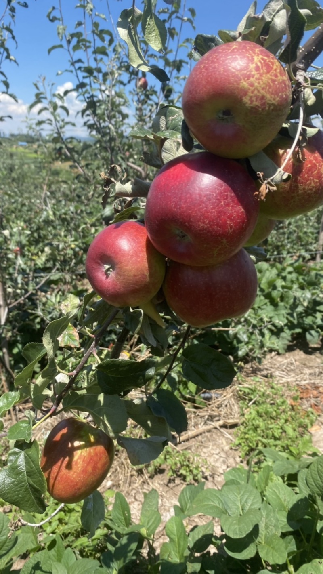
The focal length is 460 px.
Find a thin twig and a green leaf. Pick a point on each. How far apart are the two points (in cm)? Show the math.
Thin twig: at (79, 366), depth ≈ 36.9 cm
Green leaf: at (134, 42), depth ≈ 35.5 cm
Gap across the image ≈ 25.7 cm
Depth gap = 36.9 − 35.5 = 1.4 cm
Total distance = √(gap across the image² + depth gap²) = √(25.7² + 1.4²) = 25.7 cm
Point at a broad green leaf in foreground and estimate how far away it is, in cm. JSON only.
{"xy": [99, 410], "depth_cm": 38.9}
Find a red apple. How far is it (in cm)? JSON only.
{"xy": [237, 99], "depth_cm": 28.7}
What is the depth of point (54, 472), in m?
0.443
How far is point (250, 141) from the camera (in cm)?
29.7
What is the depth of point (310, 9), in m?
0.319
